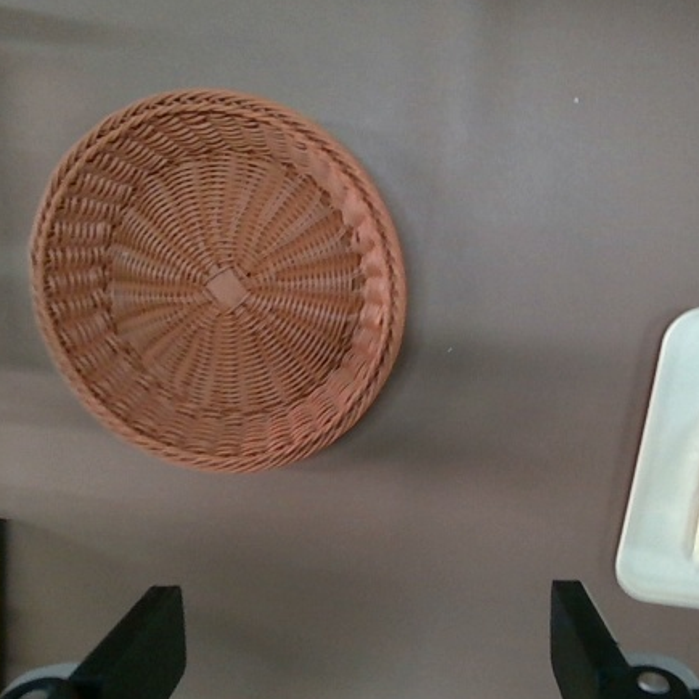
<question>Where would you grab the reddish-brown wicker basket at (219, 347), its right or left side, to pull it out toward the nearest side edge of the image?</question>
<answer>left</answer>
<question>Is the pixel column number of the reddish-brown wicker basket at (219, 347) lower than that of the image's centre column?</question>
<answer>yes</answer>
